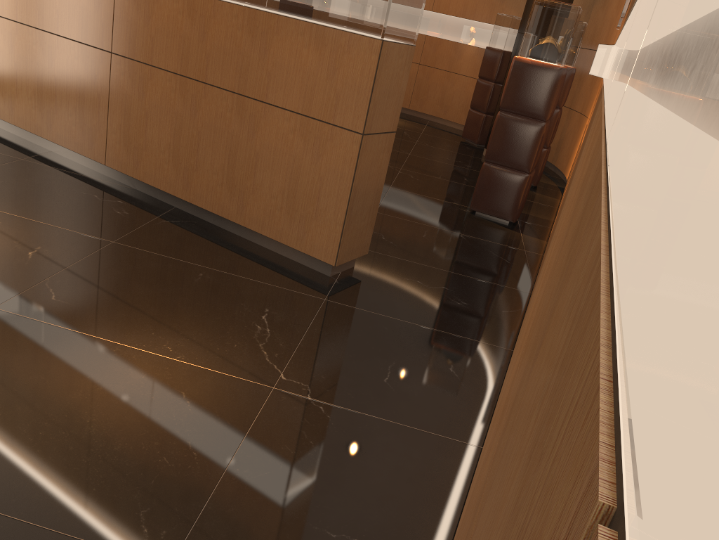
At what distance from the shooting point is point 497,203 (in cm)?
599

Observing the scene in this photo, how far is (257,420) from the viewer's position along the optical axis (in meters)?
2.49

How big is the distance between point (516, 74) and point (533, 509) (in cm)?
577

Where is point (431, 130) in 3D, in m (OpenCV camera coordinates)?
(1.23, -2.38, 10.64)

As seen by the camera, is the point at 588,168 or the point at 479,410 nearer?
the point at 588,168

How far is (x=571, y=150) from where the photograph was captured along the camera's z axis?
863 cm

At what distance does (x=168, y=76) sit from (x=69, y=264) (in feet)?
5.09

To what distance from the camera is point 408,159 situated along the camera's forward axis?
7946 mm

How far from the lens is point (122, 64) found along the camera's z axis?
4.41 metres

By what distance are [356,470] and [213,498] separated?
55 cm

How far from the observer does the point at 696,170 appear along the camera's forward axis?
0.22m

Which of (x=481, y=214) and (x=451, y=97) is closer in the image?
(x=481, y=214)

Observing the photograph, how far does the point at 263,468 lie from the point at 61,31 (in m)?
3.96

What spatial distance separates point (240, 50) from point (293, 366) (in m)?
2.08

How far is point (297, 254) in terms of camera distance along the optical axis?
160 inches

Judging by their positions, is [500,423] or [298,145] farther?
[298,145]

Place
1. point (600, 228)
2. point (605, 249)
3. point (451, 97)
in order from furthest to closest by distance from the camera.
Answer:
point (451, 97) → point (600, 228) → point (605, 249)

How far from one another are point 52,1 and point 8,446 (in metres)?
3.81

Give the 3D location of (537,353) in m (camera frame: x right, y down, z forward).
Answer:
(0.22, 0.10, 0.78)

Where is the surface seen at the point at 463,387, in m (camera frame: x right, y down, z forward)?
(0.51, 0.58, 3.05)

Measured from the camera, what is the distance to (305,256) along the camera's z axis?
4027 millimetres

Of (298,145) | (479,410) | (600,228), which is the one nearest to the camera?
(600,228)

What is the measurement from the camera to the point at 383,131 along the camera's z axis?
3739 millimetres
